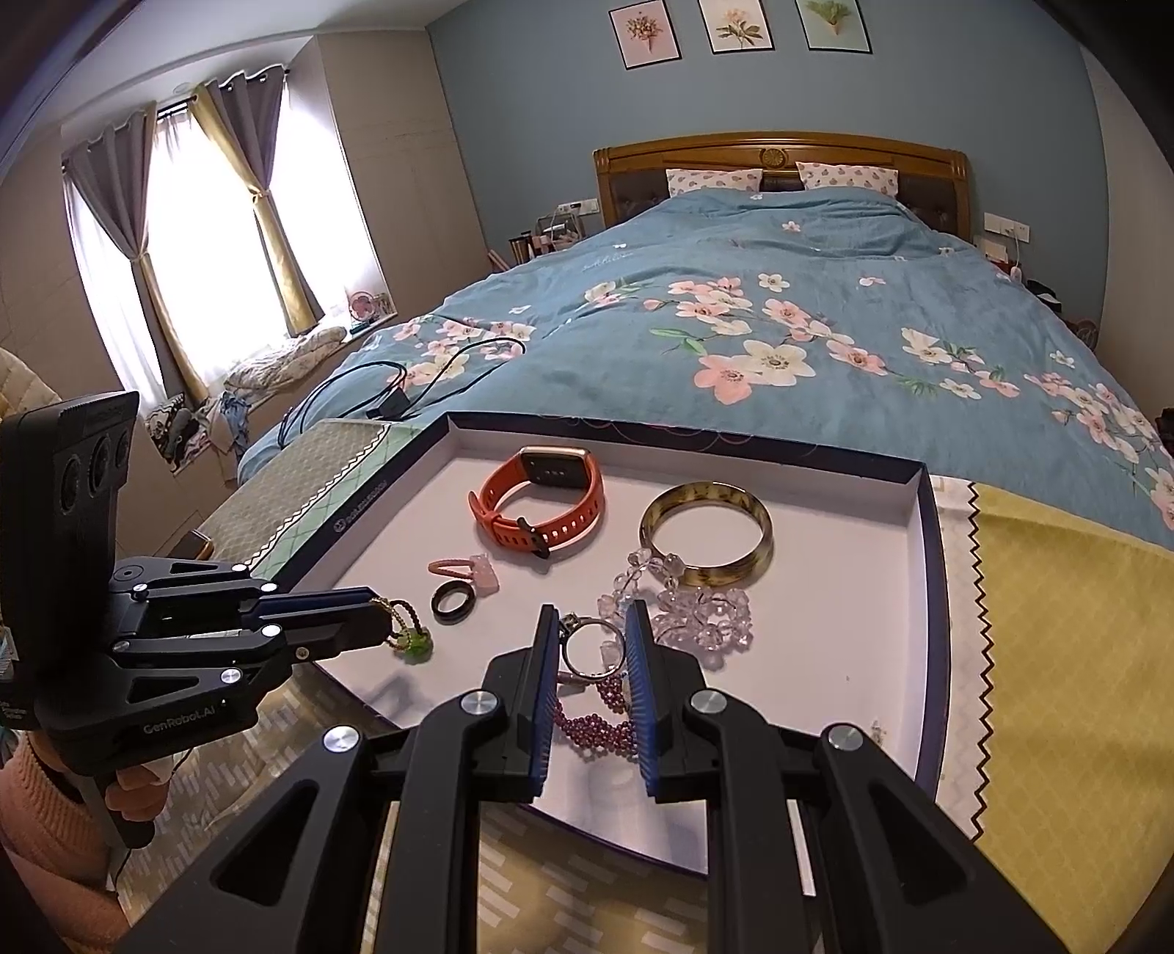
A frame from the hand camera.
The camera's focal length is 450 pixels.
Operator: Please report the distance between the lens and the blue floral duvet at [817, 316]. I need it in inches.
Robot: 23.7 in
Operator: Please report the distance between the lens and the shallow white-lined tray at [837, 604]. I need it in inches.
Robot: 6.5 in
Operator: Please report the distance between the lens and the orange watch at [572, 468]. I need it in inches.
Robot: 9.5 in
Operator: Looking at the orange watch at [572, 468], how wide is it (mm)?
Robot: 66 mm
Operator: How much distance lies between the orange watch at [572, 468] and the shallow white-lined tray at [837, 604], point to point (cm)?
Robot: 14.9 cm
